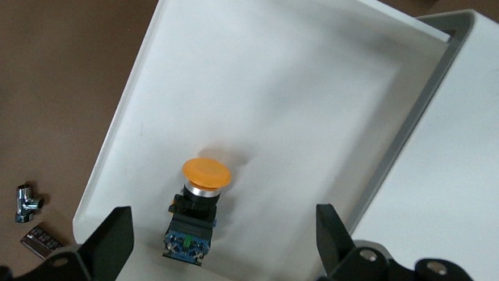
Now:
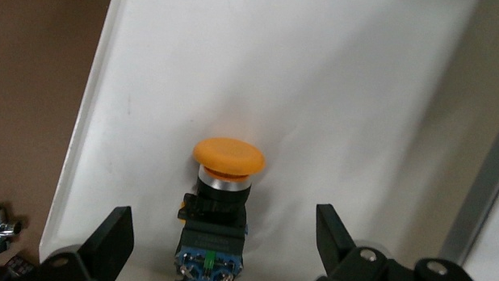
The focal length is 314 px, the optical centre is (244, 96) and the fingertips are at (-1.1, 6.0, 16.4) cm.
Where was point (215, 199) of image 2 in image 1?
[194, 201]
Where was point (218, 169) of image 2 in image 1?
[197, 182]
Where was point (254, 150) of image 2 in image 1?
[224, 170]
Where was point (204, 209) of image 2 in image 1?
[186, 207]
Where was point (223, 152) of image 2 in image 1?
[202, 170]
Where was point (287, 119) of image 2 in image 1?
[252, 149]
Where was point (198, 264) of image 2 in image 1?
[179, 243]
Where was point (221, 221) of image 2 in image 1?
[197, 216]
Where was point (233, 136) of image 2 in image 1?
[212, 157]
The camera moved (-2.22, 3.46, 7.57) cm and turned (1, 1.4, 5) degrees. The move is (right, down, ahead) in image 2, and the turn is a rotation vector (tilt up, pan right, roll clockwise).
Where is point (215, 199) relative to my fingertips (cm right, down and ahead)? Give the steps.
Same point in image 1: (194, 201)
Lens distortion: small
Corrected for the turn = (194, 201) rotated by (-1, -1.4, -5) degrees = (195, 212)
Shift in x = 195 - 215 = -20 px
Pixels from centre = 195 - 244 = -49 px
Depth = (focal length * move right - pixels from centre * move ahead) / shift = (314 * (-2.22) - (-49) * 7.57) / (-20) = (-697.08 - (-370.93)) / (-20) = -326.15 / (-20) = 16.3 cm
Right of the camera = (x - centre x) * depth / focal length = (215 - 244) * 16.3 / 314 = -1.5 cm
Down from the camera = (y - centre y) * depth / focal length = (199 - 96) * 16.3 / 314 = 5.3 cm
Offset = (right, down, depth) - fingertips = (-1.5, 5.3, 16.3) - (-1.1, 6.0, 16.4) = (-0.4, -0.7, -0.1) cm
Between the fingers? yes
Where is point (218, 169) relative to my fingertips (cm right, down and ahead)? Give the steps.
Same point in image 1: (197, 182)
Lens distortion: small, but there's too little parallax to triangulate reliably
Depth by eye ≈ 15.5 cm
Right of the camera = (x - centre x) * depth / focal length = (218 - 244) * 15.5 / 314 = -1.3 cm
Down from the camera = (y - centre y) * depth / focal length = (169 - 96) * 15.5 / 314 = 3.6 cm
Offset = (right, down, depth) - fingertips = (-1.3, 3.6, 15.5) - (-1.1, 6.0, 16.4) = (-0.2, -2.4, -0.9) cm
Between the fingers? no
